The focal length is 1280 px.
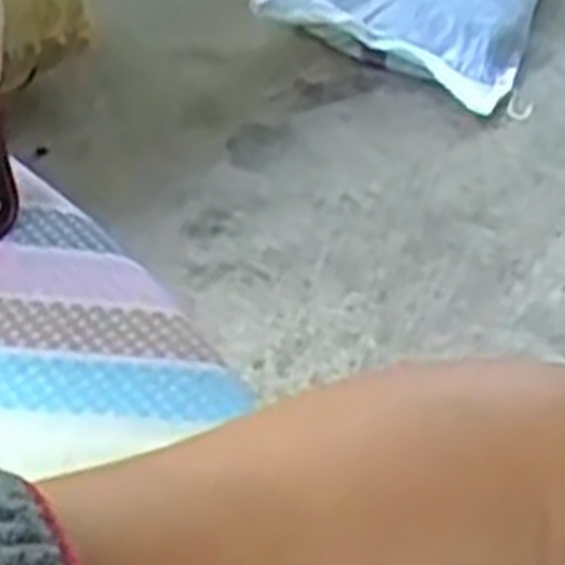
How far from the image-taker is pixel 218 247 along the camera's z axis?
184.0 centimetres

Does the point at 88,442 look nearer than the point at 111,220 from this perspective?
Yes

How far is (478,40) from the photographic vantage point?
7.151ft

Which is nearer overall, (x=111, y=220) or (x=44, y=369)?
(x=44, y=369)

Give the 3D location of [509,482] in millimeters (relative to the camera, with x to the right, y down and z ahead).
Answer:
(53, 47, 302)

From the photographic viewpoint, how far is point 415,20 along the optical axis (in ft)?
7.258

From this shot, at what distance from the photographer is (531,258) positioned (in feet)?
6.140

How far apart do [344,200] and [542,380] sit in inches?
64.04

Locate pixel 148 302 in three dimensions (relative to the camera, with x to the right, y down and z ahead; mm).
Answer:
(-45, 7, 423)

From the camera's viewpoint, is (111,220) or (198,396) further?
(111,220)

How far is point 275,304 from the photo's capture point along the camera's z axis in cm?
170.8

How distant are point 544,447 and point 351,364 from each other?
4.331 ft

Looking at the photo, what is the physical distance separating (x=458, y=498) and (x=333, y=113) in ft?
5.976

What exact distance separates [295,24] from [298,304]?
0.742m

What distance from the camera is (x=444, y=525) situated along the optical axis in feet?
0.966

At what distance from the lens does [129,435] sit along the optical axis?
37.2cm

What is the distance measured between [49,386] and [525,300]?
143.9 cm

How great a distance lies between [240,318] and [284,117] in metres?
0.512

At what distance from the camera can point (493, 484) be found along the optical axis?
0.300 metres

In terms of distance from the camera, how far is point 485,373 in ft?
1.038

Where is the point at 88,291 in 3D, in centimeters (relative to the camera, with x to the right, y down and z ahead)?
(-6.5, 0.3, 42.3)
